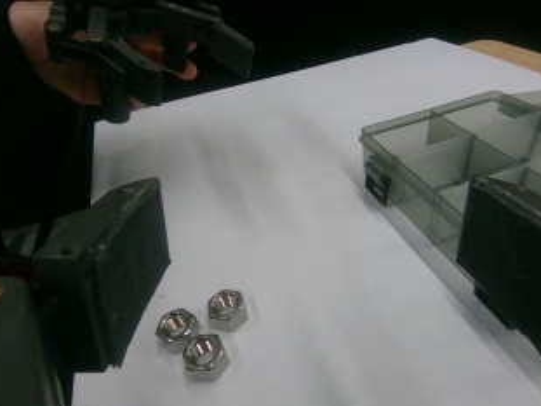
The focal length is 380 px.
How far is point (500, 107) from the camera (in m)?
0.317
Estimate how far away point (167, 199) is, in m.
0.330
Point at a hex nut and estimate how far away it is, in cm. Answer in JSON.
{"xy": [204, 354], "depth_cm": 20.5}
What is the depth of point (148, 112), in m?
0.499
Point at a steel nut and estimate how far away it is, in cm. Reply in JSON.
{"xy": [178, 328], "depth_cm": 22.0}
